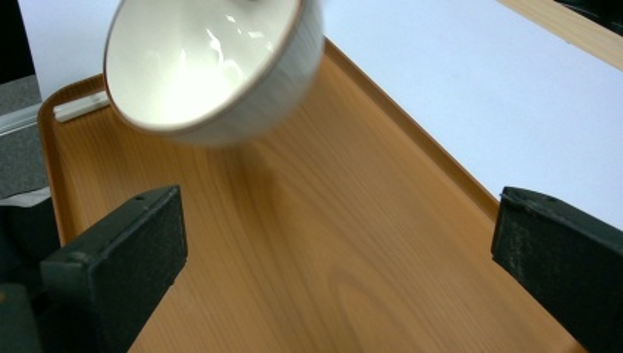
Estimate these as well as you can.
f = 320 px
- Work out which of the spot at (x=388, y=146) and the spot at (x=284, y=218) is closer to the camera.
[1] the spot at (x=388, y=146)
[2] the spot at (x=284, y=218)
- 2
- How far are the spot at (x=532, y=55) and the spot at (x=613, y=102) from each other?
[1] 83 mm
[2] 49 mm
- 1
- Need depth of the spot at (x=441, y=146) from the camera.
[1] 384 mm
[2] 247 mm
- 2
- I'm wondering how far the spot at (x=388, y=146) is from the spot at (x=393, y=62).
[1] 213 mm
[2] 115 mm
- 2
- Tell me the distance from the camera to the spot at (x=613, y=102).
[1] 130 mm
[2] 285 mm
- 2
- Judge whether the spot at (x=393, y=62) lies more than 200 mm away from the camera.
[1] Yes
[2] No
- 1
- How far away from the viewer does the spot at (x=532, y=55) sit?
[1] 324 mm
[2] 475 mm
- 1
